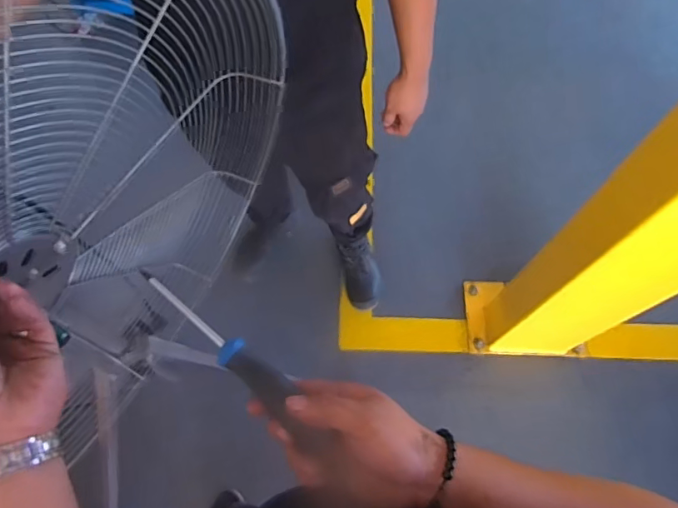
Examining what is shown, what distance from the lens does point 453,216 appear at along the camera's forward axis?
178.1 centimetres

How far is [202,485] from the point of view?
1370 millimetres

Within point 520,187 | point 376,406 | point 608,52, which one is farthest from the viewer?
point 608,52

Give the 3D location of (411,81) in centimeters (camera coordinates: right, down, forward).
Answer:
(12.0, -29.1, 84.1)

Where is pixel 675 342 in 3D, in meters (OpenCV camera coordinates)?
(0.975, 0.256, 1.507)

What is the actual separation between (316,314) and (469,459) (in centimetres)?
126.1

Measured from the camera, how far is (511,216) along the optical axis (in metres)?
1.718

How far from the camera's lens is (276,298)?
5.405ft

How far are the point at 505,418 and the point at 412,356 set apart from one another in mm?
338

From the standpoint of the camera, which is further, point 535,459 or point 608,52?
point 608,52

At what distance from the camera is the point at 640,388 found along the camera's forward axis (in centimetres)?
153.4

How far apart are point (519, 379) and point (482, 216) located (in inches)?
21.54

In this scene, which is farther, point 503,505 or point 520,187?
point 520,187

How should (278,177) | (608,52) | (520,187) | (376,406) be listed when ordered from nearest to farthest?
(376,406), (278,177), (520,187), (608,52)

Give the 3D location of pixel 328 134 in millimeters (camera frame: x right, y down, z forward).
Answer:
(-19, -212, 884)

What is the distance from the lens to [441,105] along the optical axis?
2.007 metres

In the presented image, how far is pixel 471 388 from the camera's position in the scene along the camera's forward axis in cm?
160.1

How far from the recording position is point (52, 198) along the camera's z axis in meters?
0.421

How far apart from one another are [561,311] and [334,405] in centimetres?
127.0

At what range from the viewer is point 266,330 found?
165.9 centimetres

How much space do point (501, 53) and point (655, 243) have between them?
1275mm

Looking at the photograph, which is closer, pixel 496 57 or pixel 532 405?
pixel 532 405

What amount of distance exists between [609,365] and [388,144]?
3.235ft
